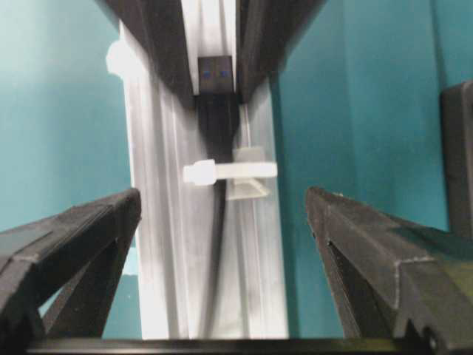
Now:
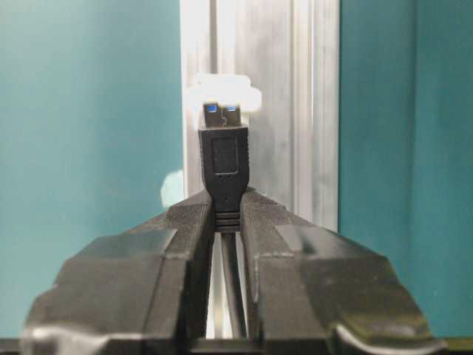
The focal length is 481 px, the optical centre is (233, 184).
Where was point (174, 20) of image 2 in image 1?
out of view
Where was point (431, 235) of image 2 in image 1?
[367, 92]
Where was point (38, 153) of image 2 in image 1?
out of view
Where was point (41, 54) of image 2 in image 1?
out of view
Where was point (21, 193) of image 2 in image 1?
out of view
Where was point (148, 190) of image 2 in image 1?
[95, 58]
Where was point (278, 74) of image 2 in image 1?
out of view
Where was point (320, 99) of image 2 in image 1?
out of view
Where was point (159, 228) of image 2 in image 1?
on the gripper
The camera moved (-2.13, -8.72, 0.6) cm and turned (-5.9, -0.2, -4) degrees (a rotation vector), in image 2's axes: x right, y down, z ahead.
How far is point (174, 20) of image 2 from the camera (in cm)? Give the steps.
Same point in image 1: out of view, so can't triangulate
Depth ≈ 20.2 cm
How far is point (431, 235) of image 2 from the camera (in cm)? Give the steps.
Same point in image 1: (367, 92)
Lens distortion: small
With the camera's turn undone = (367, 92) rotated by (5.9, 0.2, 4) degrees = (380, 49)
Disparity in y = 49 - 235 = -186 px
Pixels from centre = 49 - 184 = -135 px
Depth = (focal length · move down - pixels from centre · move ahead) / disparity = (481 · (-8.72) - (-135) · 0.6) / (-186) = (-4194.32 - (-81)) / (-186) = -4113.32 / (-186) = 22.1 cm
